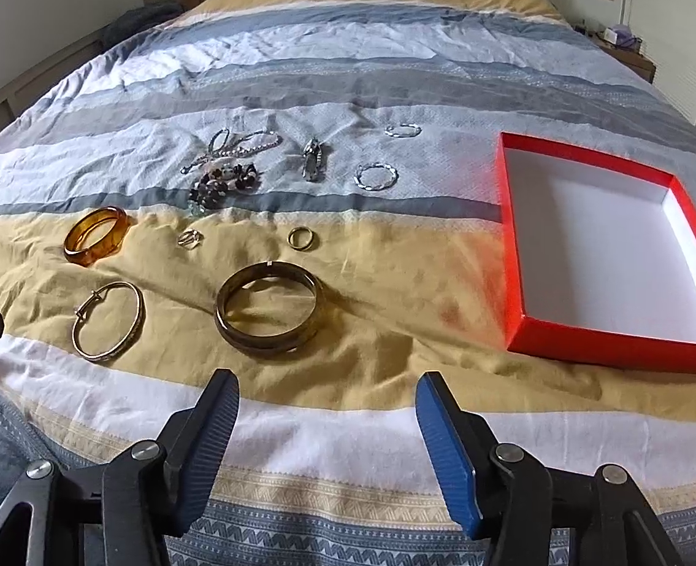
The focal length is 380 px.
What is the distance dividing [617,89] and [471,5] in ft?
2.640

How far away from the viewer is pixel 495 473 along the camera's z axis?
7.1 cm

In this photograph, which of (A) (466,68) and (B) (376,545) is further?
(A) (466,68)

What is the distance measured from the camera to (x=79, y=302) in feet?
0.855

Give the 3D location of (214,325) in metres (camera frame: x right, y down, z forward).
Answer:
(-0.088, 0.028, 0.238)

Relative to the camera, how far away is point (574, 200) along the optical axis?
0.985ft

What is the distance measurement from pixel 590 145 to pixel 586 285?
8.79 inches

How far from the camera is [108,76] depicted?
77.7 cm

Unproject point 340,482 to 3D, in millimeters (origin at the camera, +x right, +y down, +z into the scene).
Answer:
(-3, 97, 166)

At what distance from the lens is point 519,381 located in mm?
201

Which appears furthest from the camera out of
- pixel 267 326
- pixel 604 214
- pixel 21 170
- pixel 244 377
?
pixel 21 170

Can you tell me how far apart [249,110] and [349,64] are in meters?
0.234

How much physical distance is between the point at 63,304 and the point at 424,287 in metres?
0.297

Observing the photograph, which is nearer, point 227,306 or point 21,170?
point 227,306

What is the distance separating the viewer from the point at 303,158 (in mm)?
371

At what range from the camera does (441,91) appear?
1.513 ft

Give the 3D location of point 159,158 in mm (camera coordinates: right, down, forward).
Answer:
(-223, -149, 393)

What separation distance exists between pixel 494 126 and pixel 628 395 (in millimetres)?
319

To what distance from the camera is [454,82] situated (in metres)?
0.485

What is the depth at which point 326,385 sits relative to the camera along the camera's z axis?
0.216m

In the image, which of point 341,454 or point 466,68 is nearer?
point 341,454

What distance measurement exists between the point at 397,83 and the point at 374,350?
425 millimetres

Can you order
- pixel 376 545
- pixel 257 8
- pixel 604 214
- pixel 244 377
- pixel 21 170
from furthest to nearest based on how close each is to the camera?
pixel 257 8 → pixel 21 170 → pixel 604 214 → pixel 244 377 → pixel 376 545
